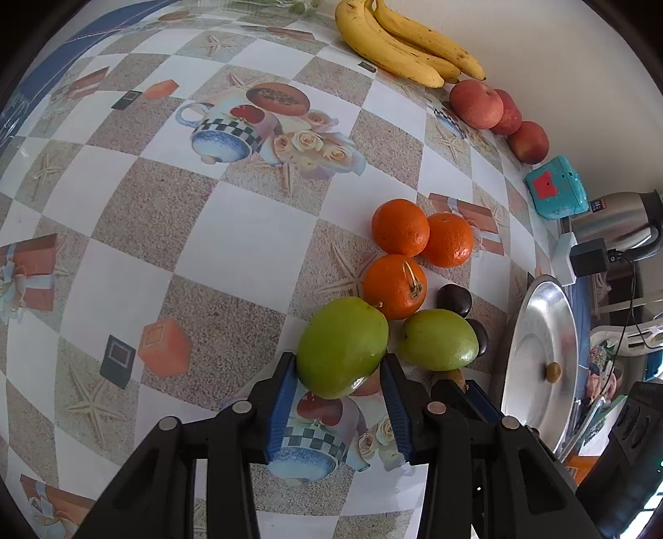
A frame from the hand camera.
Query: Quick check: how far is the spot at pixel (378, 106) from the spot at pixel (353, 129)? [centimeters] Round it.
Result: 5 cm
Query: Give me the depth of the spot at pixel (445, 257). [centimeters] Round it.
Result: Approximately 15 cm.
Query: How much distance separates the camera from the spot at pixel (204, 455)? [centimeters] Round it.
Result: Roughly 6 cm from the viewpoint.
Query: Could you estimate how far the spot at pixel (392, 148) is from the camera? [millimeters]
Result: About 181 mm.
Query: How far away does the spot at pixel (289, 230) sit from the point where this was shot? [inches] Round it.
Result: Depth: 6 in.
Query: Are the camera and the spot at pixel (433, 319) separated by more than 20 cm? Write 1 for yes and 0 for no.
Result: 0
